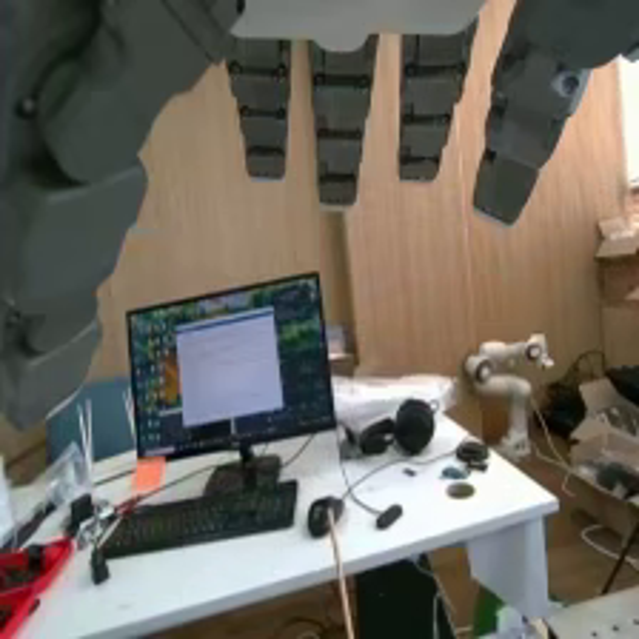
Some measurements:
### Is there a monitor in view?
Yes

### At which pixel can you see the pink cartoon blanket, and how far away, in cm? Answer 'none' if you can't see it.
none

